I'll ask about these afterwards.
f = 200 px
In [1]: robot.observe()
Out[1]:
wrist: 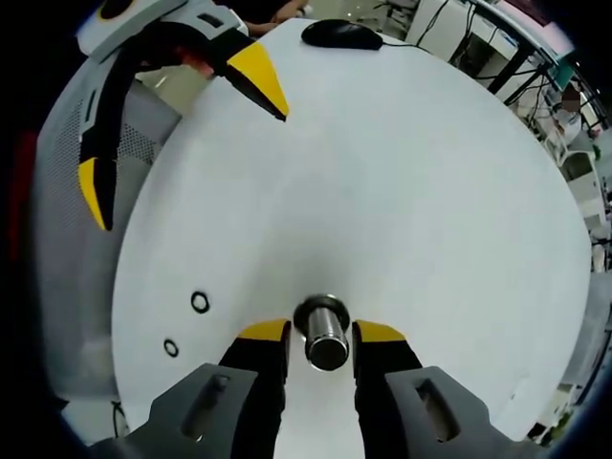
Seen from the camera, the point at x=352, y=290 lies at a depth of 139 mm.
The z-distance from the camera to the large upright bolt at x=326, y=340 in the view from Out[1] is 74 mm.
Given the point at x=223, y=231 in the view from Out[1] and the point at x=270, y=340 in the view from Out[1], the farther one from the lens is the point at x=223, y=231 in the view from Out[1].
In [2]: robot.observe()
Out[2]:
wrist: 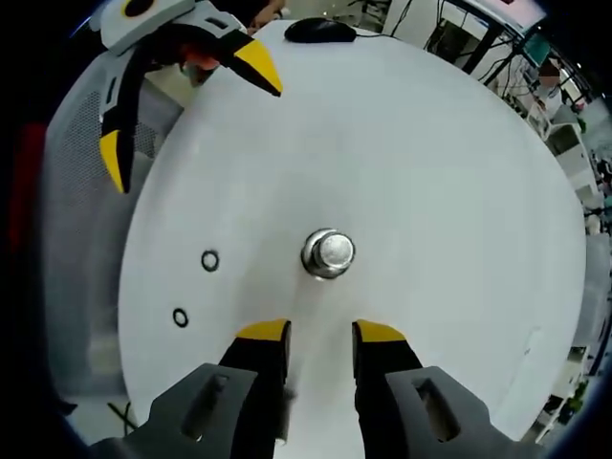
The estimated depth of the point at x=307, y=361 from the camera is 144 mm.
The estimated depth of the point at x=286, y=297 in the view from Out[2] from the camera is 152 mm.
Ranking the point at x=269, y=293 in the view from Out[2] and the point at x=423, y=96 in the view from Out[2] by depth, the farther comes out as the point at x=423, y=96 in the view from Out[2].
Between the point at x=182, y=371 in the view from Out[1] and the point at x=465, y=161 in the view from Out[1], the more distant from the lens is the point at x=465, y=161 in the view from Out[1].
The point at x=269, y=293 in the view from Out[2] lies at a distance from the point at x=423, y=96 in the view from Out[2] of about 284 mm.
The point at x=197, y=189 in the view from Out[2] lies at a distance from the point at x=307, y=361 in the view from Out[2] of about 180 mm.
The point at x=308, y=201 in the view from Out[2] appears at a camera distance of 163 mm.
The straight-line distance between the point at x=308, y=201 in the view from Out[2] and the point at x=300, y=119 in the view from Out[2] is 87 mm.
